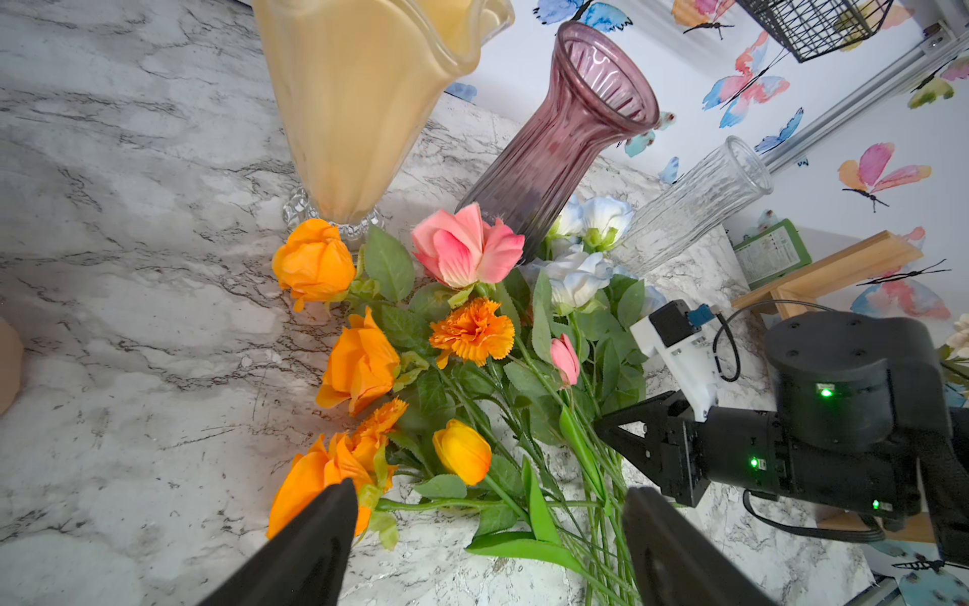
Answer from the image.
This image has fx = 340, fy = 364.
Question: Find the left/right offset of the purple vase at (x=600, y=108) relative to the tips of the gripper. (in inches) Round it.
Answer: About 3 inches to the right.

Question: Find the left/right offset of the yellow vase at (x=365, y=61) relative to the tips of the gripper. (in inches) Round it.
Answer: About 2 inches to the left.

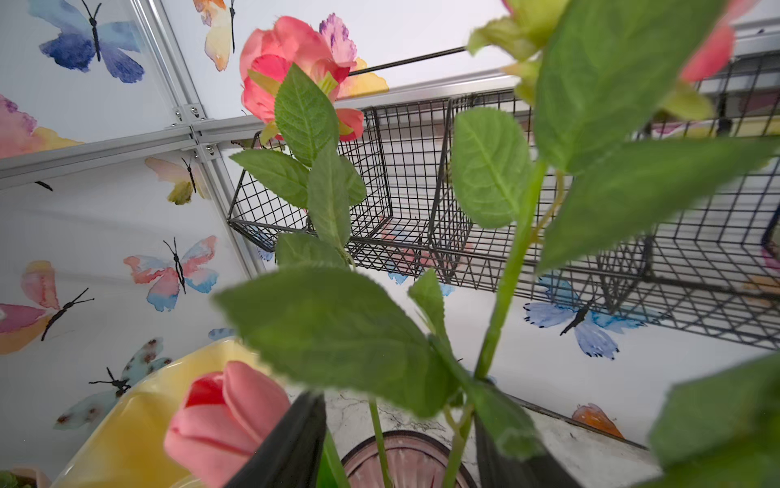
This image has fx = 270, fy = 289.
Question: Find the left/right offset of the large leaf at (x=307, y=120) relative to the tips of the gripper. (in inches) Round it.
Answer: About 2 inches to the left.

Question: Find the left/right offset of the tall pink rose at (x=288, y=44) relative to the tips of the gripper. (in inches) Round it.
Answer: About 3 inches to the left.

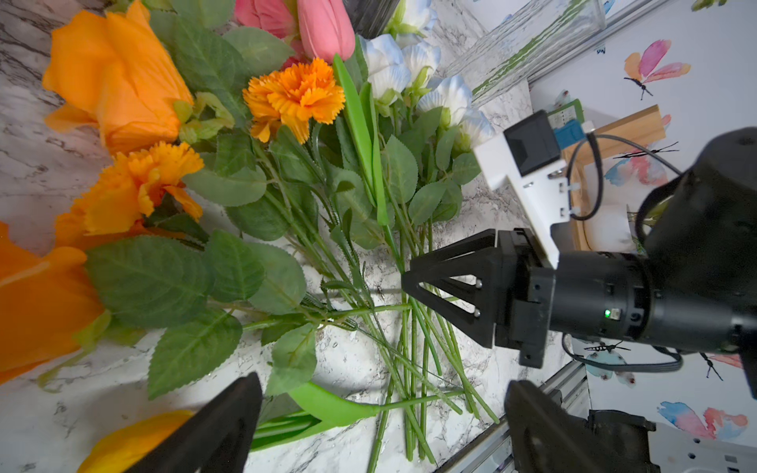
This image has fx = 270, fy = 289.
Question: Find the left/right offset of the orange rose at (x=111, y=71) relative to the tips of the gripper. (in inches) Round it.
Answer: About 5 inches to the left.

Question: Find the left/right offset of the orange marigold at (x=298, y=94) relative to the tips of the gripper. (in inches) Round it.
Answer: About 2 inches to the left.

